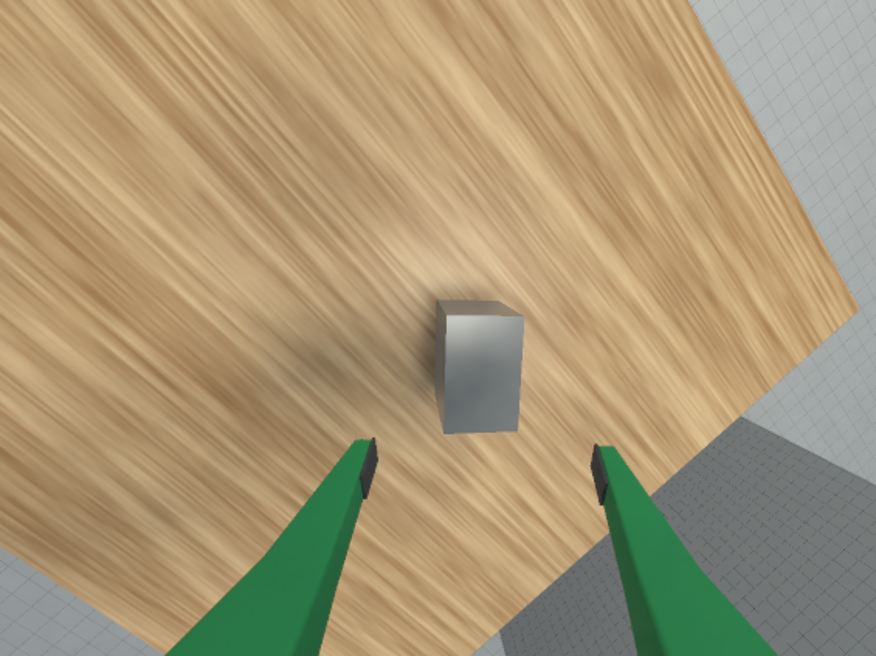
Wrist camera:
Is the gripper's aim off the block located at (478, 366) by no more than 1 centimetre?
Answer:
No
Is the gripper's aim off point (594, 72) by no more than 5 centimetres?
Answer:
No
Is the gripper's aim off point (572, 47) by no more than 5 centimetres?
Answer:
No
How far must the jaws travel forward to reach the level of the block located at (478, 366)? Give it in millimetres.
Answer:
Something like 90 millimetres.
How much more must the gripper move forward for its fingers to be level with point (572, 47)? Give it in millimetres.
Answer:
Around 221 millimetres to go.
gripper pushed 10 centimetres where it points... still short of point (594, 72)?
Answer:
Yes
